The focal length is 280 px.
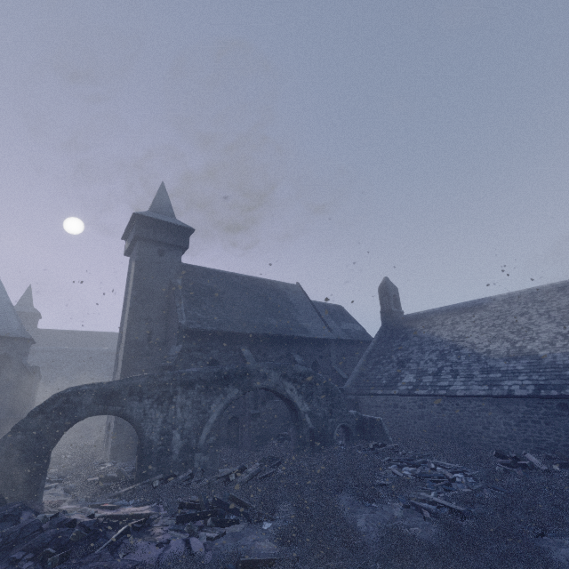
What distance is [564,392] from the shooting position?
40.4 ft

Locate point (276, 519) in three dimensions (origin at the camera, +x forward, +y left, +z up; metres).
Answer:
(8.41, 0.25, -6.95)

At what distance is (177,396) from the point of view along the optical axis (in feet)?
41.1

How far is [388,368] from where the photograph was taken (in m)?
21.0

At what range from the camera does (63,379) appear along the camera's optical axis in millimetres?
32375

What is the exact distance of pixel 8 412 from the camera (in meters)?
18.9

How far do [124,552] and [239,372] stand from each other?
8124mm

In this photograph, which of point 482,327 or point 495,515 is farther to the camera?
point 482,327

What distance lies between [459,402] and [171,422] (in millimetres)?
14824

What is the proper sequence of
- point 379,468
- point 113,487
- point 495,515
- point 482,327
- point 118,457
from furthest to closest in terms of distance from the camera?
point 482,327, point 118,457, point 379,468, point 113,487, point 495,515

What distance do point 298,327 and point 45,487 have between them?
1671cm

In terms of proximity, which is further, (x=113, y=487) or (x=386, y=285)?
(x=386, y=285)

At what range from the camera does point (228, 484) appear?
1073cm

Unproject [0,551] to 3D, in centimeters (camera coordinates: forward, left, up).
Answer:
(668, 667, -628)

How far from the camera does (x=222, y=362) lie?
18.3 m

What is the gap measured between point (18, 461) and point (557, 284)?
2794 cm

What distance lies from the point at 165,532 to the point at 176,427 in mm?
4657

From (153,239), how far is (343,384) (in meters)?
18.0

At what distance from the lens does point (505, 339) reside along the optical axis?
16.7 metres

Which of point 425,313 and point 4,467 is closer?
point 4,467

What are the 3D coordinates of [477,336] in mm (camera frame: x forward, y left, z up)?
(18172, -12351, -3322)

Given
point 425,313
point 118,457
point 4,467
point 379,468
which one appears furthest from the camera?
point 425,313

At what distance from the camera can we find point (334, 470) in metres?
11.4
